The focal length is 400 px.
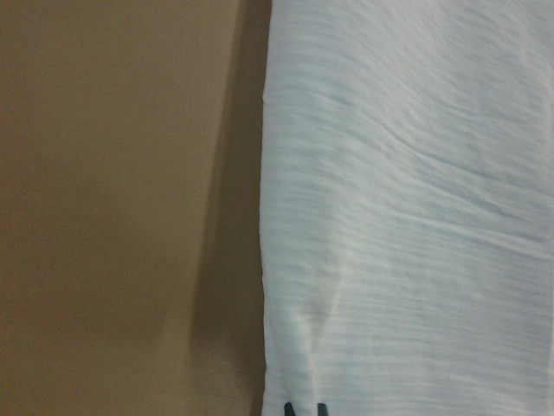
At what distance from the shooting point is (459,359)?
0.615 feet

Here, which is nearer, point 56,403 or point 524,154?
point 56,403

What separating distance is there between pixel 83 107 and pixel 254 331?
10.7cm

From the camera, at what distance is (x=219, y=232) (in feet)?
0.52

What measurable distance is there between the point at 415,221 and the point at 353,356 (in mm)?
66

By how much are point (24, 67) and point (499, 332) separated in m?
0.23

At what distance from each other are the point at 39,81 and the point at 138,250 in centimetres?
6.9

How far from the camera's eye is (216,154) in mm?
160

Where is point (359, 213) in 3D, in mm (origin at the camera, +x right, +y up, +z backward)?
(34, -1, -166)

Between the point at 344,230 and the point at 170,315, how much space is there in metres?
0.07

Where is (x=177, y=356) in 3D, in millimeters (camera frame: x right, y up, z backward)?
(-38, -56, -153)

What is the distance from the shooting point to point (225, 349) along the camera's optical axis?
0.520 ft

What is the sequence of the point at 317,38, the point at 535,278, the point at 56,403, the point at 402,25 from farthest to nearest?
1. the point at 535,278
2. the point at 402,25
3. the point at 317,38
4. the point at 56,403

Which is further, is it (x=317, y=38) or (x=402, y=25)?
(x=402, y=25)

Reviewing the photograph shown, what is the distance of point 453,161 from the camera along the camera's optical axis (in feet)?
0.64

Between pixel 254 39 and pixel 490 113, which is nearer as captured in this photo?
pixel 254 39

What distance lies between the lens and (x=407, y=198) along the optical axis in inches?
7.16

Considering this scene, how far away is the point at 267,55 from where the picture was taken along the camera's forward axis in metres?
0.16

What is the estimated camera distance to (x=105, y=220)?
14.7 centimetres

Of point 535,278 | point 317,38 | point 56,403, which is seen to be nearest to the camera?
point 56,403

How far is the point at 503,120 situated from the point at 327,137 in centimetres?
10.6

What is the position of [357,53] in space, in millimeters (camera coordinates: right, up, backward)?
(34, 67, -172)

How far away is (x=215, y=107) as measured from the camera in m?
0.16
